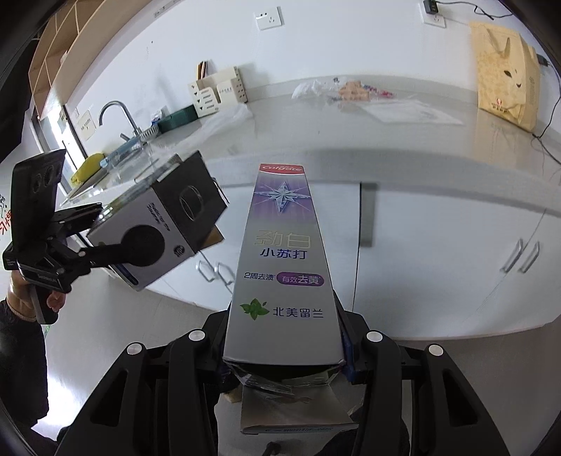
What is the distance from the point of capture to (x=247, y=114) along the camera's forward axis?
430 mm

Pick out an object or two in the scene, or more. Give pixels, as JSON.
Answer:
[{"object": "long toothpaste box", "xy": [284, 270]}]

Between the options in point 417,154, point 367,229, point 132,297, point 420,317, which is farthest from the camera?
point 132,297

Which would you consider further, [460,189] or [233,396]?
[233,396]

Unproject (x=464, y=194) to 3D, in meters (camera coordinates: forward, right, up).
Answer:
(0.214, 0.252, 0.064)

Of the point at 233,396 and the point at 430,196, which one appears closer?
the point at 430,196

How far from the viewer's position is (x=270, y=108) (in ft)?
1.563

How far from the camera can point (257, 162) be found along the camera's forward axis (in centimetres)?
26.8

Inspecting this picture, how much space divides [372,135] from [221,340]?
253 mm

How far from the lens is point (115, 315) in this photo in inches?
46.31

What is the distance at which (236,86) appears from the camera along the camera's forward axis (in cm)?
64.8

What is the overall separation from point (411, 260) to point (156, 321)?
1312mm

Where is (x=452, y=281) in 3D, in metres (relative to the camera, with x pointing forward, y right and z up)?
(0.337, 0.349, -0.082)

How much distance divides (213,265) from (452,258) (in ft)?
1.810

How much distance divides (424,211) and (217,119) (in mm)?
479

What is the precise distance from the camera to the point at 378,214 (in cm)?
29.2

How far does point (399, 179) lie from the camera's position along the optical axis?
0.753 ft

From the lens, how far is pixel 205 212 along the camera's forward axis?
18.1cm
